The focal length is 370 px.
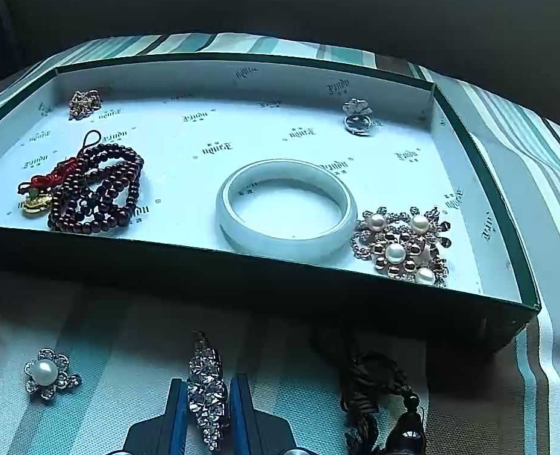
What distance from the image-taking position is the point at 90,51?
47.7 cm

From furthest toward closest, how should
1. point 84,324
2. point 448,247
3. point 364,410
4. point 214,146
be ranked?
point 214,146
point 448,247
point 84,324
point 364,410

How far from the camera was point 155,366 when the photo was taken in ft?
0.410

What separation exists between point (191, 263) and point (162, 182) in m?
0.094

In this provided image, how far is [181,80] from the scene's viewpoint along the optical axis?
28.6cm

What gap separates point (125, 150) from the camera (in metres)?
0.208

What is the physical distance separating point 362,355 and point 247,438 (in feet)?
0.195

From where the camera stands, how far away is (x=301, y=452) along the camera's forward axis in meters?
0.074

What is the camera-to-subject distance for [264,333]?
0.458 ft

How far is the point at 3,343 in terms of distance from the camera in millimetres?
122

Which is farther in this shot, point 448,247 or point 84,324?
point 448,247

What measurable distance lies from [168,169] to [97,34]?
2.475 ft

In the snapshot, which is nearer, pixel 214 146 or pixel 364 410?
pixel 364 410

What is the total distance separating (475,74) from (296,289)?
29.83 inches

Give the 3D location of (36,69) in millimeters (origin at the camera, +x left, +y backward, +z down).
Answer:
(362, -458, -276)

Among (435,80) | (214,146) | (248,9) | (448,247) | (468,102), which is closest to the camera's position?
(448,247)

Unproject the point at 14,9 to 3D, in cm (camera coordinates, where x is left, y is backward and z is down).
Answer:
(62.3, -65.2, -62.1)

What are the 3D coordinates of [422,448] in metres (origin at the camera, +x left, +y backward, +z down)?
(-0.051, -0.100, 0.068)

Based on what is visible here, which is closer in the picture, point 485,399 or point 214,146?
point 485,399

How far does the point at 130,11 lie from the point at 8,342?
80.3 cm

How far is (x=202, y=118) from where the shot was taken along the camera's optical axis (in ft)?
0.852

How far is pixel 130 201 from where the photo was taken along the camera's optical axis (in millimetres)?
181

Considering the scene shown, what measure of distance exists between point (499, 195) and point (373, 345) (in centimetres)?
10.3
